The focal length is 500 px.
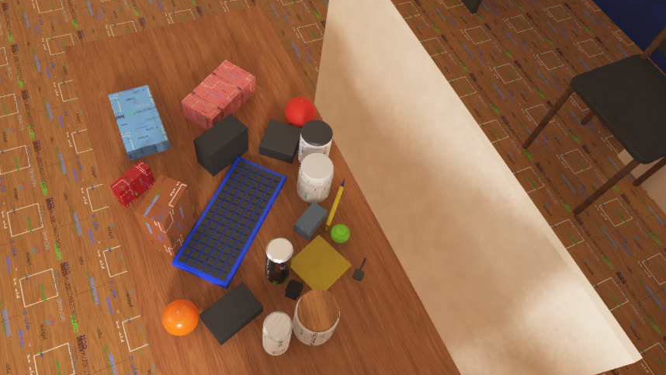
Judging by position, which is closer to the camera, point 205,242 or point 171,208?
point 171,208

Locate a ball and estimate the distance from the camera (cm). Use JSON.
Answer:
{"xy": [340, 233], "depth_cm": 110.8}

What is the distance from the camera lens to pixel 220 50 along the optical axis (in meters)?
1.384

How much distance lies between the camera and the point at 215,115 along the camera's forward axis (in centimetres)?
120.2

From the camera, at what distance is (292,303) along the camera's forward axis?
1058 mm

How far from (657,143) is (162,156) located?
5.803 feet

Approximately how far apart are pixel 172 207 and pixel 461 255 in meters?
0.777

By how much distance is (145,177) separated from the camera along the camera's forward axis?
1109 mm

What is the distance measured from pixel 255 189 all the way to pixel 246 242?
13.6cm

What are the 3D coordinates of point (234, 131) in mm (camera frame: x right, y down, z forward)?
(-224, -128, 1144)

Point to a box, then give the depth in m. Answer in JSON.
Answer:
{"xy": [221, 144], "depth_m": 1.122}

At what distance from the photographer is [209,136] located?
112.9 centimetres

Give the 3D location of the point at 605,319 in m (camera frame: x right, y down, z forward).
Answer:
(0.510, 0.247, 0.944)

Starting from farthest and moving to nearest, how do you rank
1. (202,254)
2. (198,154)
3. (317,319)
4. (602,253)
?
(602,253), (198,154), (202,254), (317,319)

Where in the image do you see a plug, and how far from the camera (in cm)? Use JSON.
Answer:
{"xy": [293, 289], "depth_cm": 106.3}

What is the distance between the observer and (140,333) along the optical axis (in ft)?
5.780

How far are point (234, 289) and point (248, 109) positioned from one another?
1.616 feet

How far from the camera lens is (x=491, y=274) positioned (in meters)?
1.248

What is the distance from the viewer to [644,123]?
1.934m

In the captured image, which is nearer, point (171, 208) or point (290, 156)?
point (171, 208)
